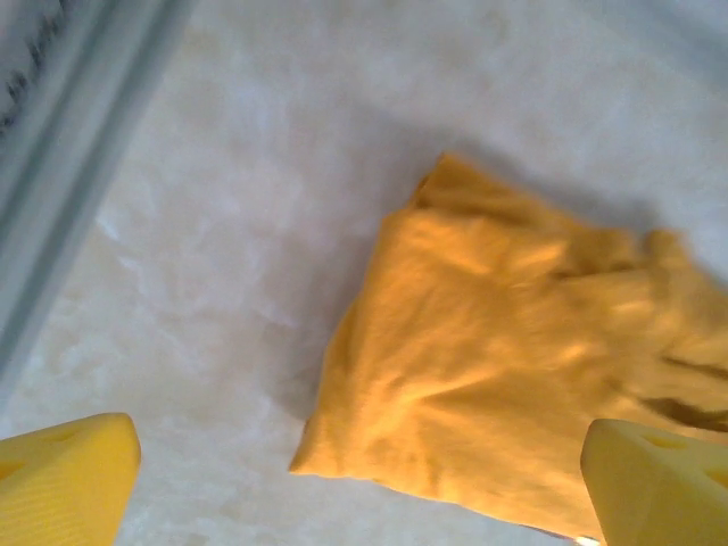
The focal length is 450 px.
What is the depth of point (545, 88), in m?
0.266
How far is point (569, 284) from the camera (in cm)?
21.3
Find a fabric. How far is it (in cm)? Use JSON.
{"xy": [509, 323], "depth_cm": 20.5}
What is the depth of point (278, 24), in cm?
23.4
